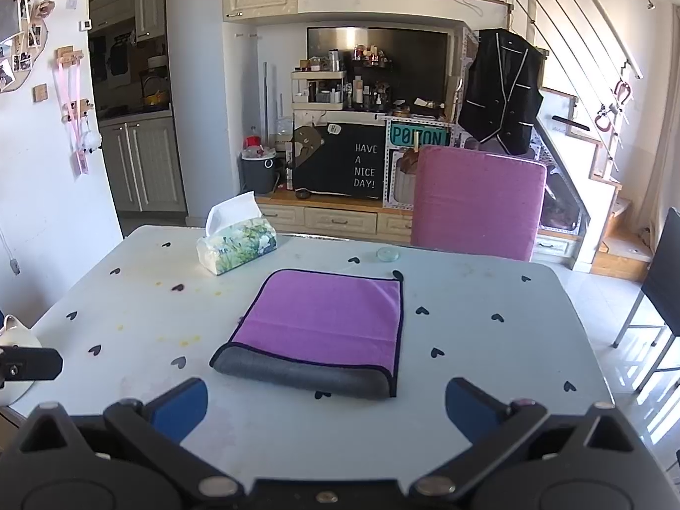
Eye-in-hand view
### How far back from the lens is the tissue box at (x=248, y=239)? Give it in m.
0.833

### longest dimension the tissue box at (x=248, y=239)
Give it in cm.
19.3

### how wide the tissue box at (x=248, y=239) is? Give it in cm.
9.1

